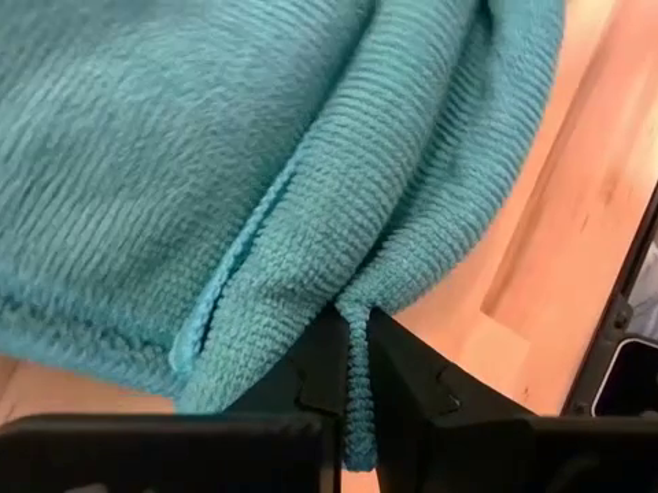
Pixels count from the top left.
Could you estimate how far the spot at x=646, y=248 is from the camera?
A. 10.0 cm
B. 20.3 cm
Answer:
B
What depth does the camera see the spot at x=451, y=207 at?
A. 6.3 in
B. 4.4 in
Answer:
B
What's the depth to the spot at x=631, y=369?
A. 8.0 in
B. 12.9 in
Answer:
A
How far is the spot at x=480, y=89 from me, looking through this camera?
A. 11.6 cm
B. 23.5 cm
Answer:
A
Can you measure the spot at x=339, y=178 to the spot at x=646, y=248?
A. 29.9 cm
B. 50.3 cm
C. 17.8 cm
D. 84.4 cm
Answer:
C
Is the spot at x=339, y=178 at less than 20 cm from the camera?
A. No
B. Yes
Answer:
B
